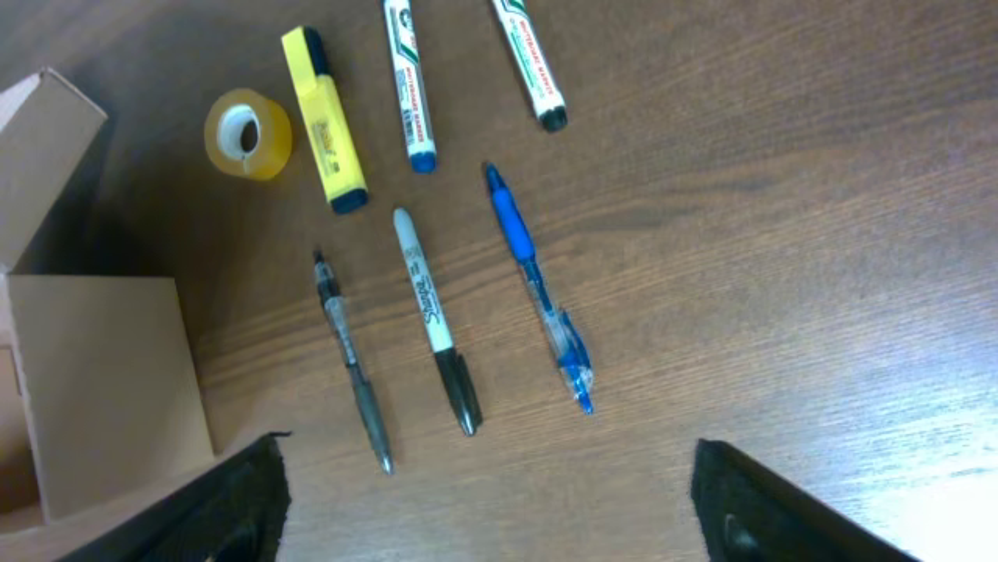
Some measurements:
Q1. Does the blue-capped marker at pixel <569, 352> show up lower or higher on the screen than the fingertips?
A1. Higher.

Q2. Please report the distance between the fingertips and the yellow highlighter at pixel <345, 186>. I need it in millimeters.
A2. 243 millimeters.

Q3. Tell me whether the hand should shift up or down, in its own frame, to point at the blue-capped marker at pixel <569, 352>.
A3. Down.

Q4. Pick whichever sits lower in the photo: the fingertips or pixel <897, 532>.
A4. Pixel <897, 532>.

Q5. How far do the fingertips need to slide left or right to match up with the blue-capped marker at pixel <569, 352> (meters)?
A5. Right: 0.039 meters.

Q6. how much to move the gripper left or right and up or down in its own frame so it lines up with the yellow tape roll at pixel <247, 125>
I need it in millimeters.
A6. Left: 168 millimeters, then up: 25 millimeters.

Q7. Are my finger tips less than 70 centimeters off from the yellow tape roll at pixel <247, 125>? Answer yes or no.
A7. Yes.

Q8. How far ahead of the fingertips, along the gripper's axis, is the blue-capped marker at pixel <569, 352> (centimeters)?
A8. 15.7 centimeters.

